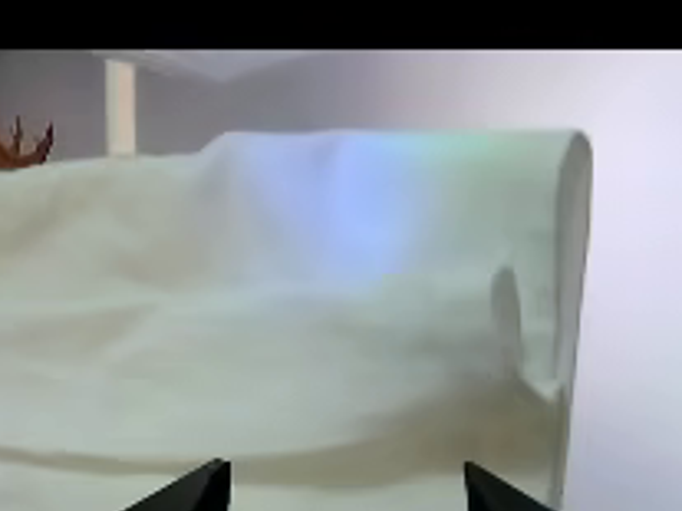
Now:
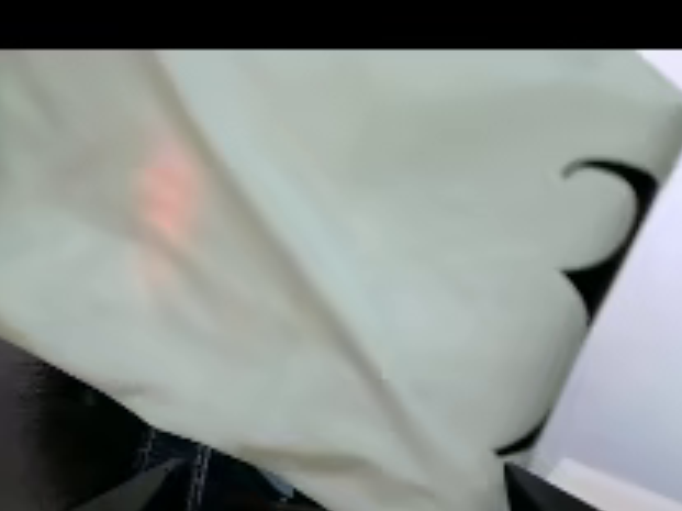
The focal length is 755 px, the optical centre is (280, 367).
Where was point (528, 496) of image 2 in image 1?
on the gripper
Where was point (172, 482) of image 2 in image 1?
on the gripper
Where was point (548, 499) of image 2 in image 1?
on the gripper
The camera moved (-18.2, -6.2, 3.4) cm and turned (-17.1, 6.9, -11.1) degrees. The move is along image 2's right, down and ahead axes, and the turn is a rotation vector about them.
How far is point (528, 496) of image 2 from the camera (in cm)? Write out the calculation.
In image 1: it moves with the camera, so can't triangulate
Depth by eye ≈ 14.7 cm
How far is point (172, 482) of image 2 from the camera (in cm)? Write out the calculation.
In image 1: it moves with the camera, so can't triangulate
Depth by eye ≈ 15.7 cm
